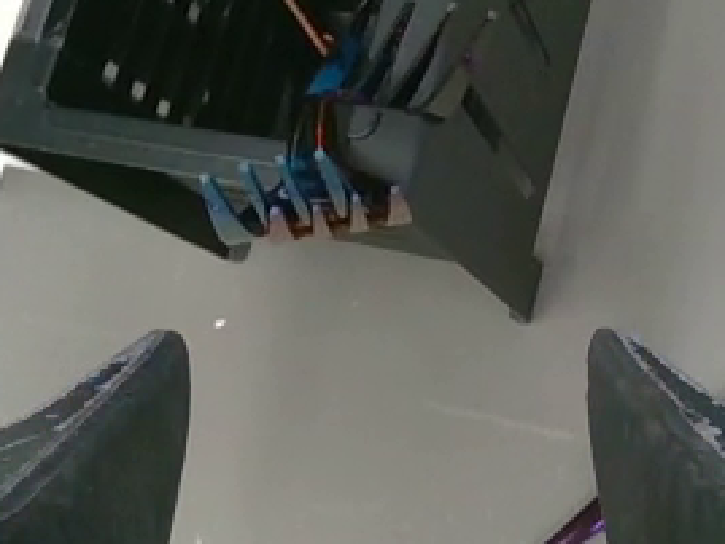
The point at (192,305) lies at roughly 36.4 centimeters from the camera.
The picture puts the point at (712,111) at a depth of 31.8 centimeters.
Relative to the camera, the point at (618,267) sits at a depth of 31.8 centimeters.
The range from the camera to the point at (179,20) is 27.9 centimeters.
Depth comparison of the point at (540,165) and the point at (138,127): the farther is the point at (540,165).
The vector from the point at (712,111) to the point at (138,127) has a length of 18.0 centimeters.
